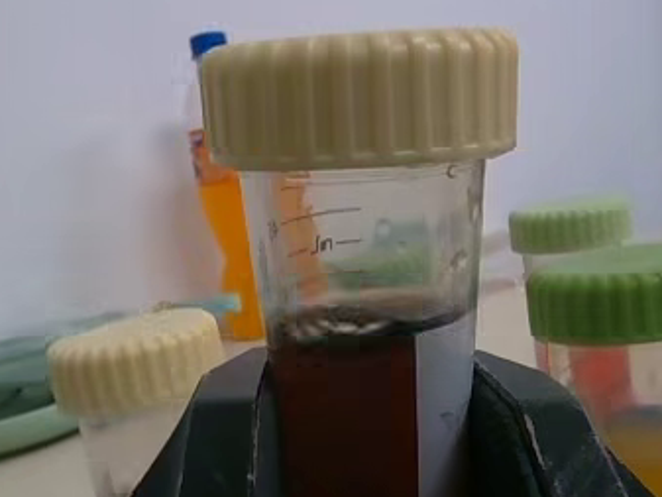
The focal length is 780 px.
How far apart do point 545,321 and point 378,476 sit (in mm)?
80

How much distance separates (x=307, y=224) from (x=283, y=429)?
23 millimetres

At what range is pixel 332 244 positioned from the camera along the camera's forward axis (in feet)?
0.259

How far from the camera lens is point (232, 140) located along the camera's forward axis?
79 millimetres

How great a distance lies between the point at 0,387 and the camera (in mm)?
476

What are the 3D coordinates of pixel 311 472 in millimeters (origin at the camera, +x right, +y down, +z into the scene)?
(-2, 24, 83)

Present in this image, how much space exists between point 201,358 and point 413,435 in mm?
84

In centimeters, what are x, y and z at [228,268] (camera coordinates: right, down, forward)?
(-8.4, 1.7, 65.1)

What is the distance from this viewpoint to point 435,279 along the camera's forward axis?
0.261 ft

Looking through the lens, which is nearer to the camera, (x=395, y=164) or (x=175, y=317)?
(x=395, y=164)

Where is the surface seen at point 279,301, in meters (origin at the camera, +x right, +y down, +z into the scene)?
(-0.005, 0.006, 0.083)

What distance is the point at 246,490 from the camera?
0.065m

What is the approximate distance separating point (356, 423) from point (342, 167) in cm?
2.6

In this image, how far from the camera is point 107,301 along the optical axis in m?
0.666

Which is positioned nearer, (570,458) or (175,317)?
(570,458)

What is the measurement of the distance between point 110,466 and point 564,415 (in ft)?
0.357

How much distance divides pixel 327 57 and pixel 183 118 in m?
0.656

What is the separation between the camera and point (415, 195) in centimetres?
7.8

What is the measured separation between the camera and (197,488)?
0.066 meters

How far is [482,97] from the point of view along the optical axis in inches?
3.02

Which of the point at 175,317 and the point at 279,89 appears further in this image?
the point at 175,317
